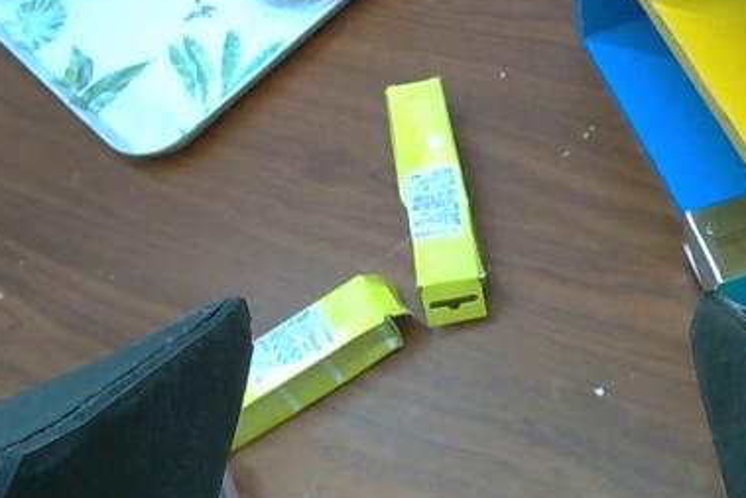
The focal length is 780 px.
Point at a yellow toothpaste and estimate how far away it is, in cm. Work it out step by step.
Pixel: (345, 333)
Opposite edges: (284, 321), (329, 392)
Span in the image = √((329 - 284)² + (392 - 321)²) = 84 px
Real span ≈ 5.1 cm
Depth = focal length · real span / span in the image = 780 · 5.1 / 84 = 47.4 cm
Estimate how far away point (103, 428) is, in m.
0.092
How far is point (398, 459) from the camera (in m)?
0.446
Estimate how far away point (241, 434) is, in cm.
45.5
